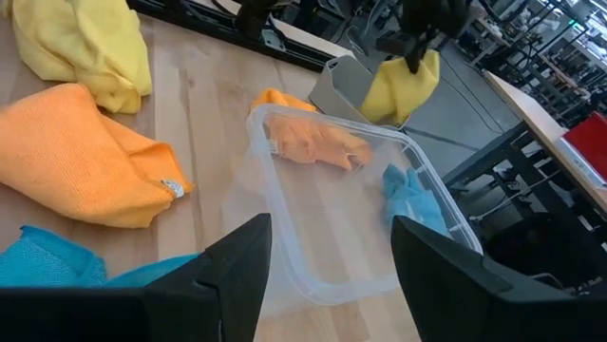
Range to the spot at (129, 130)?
about 1.2 feet
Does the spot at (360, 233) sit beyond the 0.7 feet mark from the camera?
yep
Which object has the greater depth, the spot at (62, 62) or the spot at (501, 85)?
the spot at (501, 85)
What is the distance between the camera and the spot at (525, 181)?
about 7.8 feet
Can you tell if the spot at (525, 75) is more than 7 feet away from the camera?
yep
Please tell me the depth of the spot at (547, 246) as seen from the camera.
about 6.7 feet
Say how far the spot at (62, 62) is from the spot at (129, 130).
about 0.4 feet
